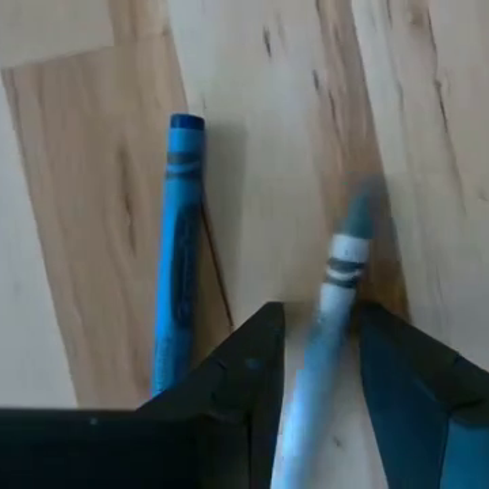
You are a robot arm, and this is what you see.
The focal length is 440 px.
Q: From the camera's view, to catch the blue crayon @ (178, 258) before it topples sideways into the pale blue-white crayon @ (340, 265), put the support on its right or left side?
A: right
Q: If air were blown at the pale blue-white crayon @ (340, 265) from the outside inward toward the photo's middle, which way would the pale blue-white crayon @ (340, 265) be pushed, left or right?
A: left
